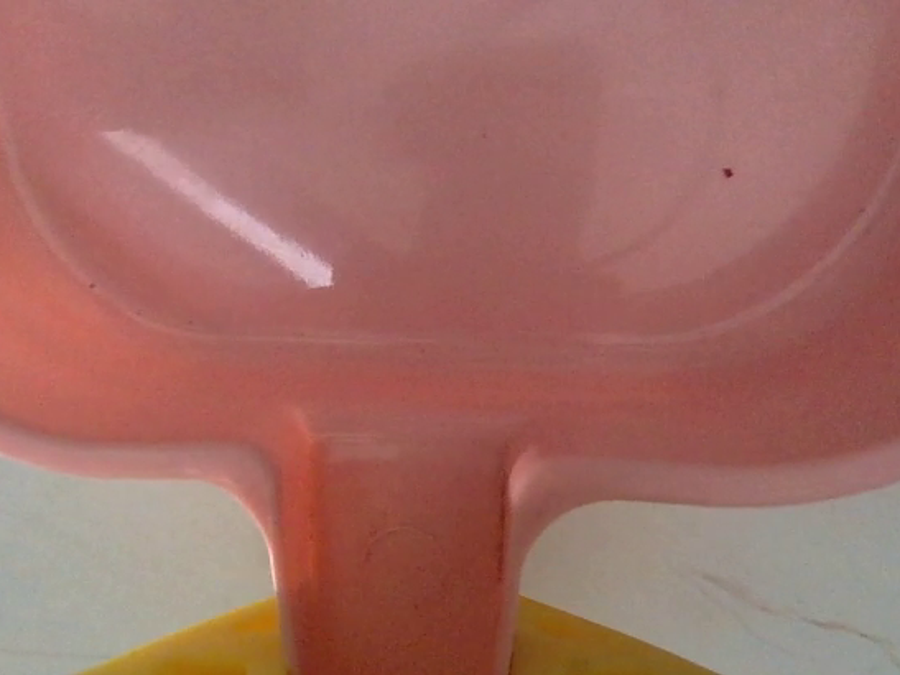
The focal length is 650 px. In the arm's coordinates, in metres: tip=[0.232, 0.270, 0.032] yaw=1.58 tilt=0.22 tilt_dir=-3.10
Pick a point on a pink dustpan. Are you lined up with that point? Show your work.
Pink dustpan: pixel (438, 275)
Where the gripper would land: (405, 626)
Offset right in the image ≈ 0.004 m
Offset up in the image ≈ 0.049 m
Image right, in the arm's axes = (cos(yaw), sin(yaw)) = (cos(1.58), sin(1.58)) = (-0.009, 1.000)
Image up, in the arm's axes = (-sin(yaw), cos(yaw)) = (-1.000, -0.009)
Move = offset right × image right + offset up × image up = 0.004 × (-0.009, 1.000) + 0.049 × (-1.000, -0.009) = (-0.049, 0.004) m
Goal = tip + move = (0.232, 0.270) + (-0.049, 0.004) = (0.183, 0.274) m
Length of the move = √((-0.049)² + 0.004²) = 0.049 m
Lined up (within 0.02 m)? 0.049 ≥ 0.02, so no
